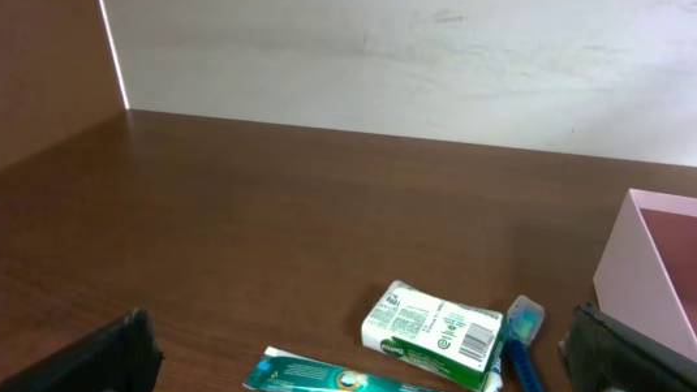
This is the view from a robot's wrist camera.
1. Would a leftward swipe starting at the toothbrush at (526, 314), as seen by the camera, head toward the teal toothpaste tube at (289, 375)?
yes
2. After trading the spots of the teal toothpaste tube at (289, 375) and the toothbrush at (526, 314), which way would the toothbrush at (526, 314) have moved in the picture, right or left?
left
